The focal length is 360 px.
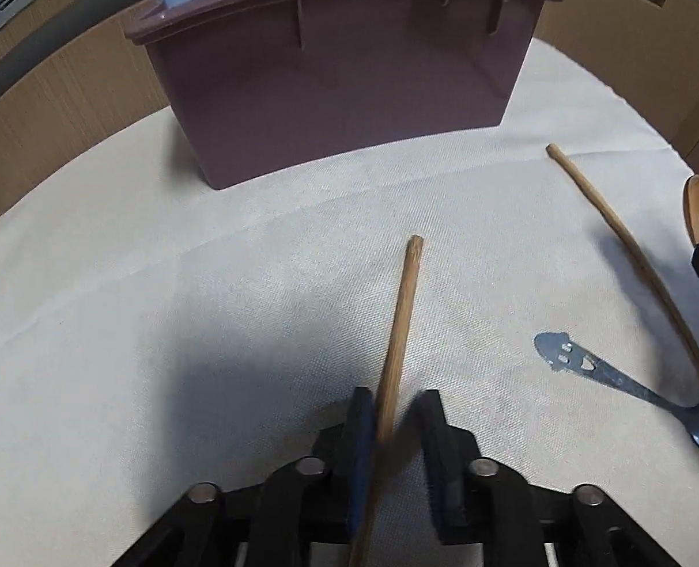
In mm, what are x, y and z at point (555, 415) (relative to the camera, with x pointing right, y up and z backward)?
(93, -60, -134)

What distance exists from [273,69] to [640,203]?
256mm

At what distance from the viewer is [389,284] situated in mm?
170

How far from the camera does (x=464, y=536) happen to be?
0.063 m

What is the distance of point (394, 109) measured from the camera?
0.612ft

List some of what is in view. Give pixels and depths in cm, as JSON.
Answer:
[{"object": "purple utensil bin", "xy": [336, 88], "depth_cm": 16.3}, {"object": "metal smiley-handled spoon", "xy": [624, 383], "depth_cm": 13.6}, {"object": "wooden chopstick", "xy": [400, 319], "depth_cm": 15.9}]

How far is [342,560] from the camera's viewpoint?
11.3 centimetres

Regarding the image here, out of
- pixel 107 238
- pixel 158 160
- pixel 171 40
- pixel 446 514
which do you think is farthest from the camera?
pixel 158 160

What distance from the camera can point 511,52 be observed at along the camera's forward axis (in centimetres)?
15.8

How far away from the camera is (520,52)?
0.520 ft

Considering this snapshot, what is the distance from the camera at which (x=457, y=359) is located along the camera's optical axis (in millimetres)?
151

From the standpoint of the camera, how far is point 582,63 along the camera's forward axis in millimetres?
339

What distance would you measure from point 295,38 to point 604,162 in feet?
0.769

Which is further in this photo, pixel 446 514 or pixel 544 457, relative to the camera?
pixel 544 457

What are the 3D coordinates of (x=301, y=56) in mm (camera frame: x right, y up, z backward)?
(-25, 105, -139)

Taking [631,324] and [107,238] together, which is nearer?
[631,324]

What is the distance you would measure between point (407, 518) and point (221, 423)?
90 mm

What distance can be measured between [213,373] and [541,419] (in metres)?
0.153
